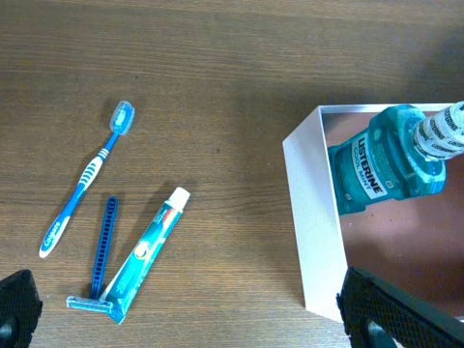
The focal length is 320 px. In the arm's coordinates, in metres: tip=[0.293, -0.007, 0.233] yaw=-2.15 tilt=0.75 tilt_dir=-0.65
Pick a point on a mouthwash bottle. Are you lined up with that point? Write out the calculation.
Mouthwash bottle: pixel (388, 163)
Going straight down, the gripper lands at: (174, 273)
Error right in the picture ≈ 0.165 m
Error up in the picture ≈ 0.086 m
Picture right, in the arm's axes = (cos(yaw), sin(yaw)) = (cos(-2.15), sin(-2.15)) = (-0.547, -0.837)
Picture up, in the arm's axes = (-sin(yaw), cos(yaw)) = (0.837, -0.547)
Move = error right * picture right + error up * picture up = 0.165 * (-0.547, -0.837) + 0.086 * (0.837, -0.547) = (-0.018, -0.185) m
Goal = tip + move = (0.293, -0.007) + (-0.018, -0.185) = (0.275, -0.192) m
Length of the move = sqrt((-0.018)^2 + (-0.185)^2) = 0.186 m
Lined up (within 0.02 m)? 0.186 >= 0.02, so no
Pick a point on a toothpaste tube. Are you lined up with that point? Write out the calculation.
Toothpaste tube: pixel (119, 294)
Going straight down, the gripper lands at: (174, 273)
Error right in the picture ≈ -0.053 m
Error up in the picture ≈ -0.021 m
Picture right, in the arm's axes = (cos(yaw), sin(yaw)) = (cos(-2.15), sin(-2.15)) = (-0.547, -0.837)
Picture up, in the arm's axes = (-sin(yaw), cos(yaw)) = (0.837, -0.547)
Move = error right * picture right + error up * picture up = -0.053 * (-0.547, -0.837) + (-0.021) * (0.837, -0.547) = (0.011, 0.056) m
Goal = tip + move = (0.293, -0.007) + (0.011, 0.056) = (0.304, 0.049) m
Length of the move = sqrt(0.011^2 + 0.056^2) = 0.057 m
Lined up (within 0.02 m)? 0.057 >= 0.02, so no
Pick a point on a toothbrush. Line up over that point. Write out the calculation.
Toothbrush: pixel (121, 121)
Going straight down, the gripper lands at: (174, 273)
Error right in the picture ≈ -0.064 m
Error up in the picture ≈ 0.160 m
Picture right, in the arm's axes = (cos(yaw), sin(yaw)) = (cos(-2.15), sin(-2.15)) = (-0.547, -0.837)
Picture up, in the arm's axes = (-sin(yaw), cos(yaw)) = (0.837, -0.547)
Move = error right * picture right + error up * picture up = -0.064 * (-0.547, -0.837) + 0.160 * (0.837, -0.547) = (0.169, -0.034) m
Goal = tip + move = (0.293, -0.007) + (0.169, -0.034) = (0.462, -0.041) m
Length of the move = sqrt(0.169^2 + (-0.034)^2) = 0.172 m
Lined up already (within 0.02 m)? 0.172 >= 0.02, so no
